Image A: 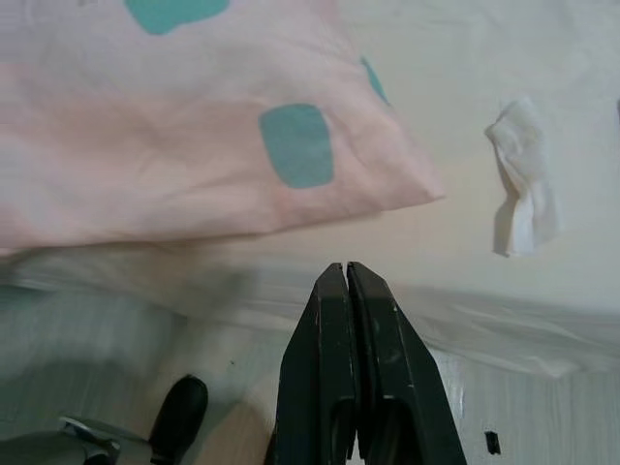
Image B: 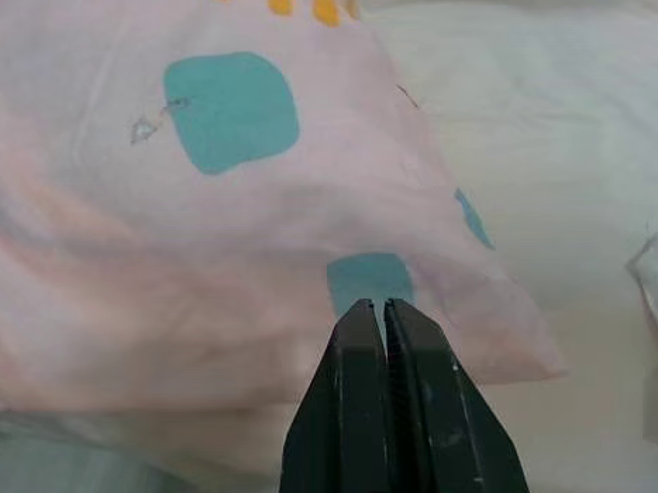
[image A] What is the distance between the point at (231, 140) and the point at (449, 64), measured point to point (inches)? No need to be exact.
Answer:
The distance from the point at (231, 140) to the point at (449, 64) is 8in.
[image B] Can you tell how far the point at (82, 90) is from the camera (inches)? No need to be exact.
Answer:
The point at (82, 90) sits 8in from the camera.
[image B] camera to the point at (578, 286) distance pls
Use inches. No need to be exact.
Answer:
From where the picture was taken, the point at (578, 286) is about 12in away.
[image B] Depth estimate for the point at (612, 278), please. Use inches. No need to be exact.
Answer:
The point at (612, 278) sits 12in from the camera.
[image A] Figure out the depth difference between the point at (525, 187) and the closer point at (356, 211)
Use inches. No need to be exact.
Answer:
How much farther the point at (525, 187) is than the point at (356, 211) from the camera: 2in.
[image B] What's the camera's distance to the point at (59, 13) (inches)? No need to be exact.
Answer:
The point at (59, 13) lies at roughly 8in from the camera.
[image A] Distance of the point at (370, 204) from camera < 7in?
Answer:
no
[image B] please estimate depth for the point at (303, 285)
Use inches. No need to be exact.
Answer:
The point at (303, 285) is at a depth of 8in.
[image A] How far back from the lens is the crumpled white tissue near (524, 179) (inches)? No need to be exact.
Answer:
The crumpled white tissue near (524, 179) appears at a camera distance of 12in.
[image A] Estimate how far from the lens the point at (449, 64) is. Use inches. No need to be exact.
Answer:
Judging by eye, the point at (449, 64) is 12in from the camera.
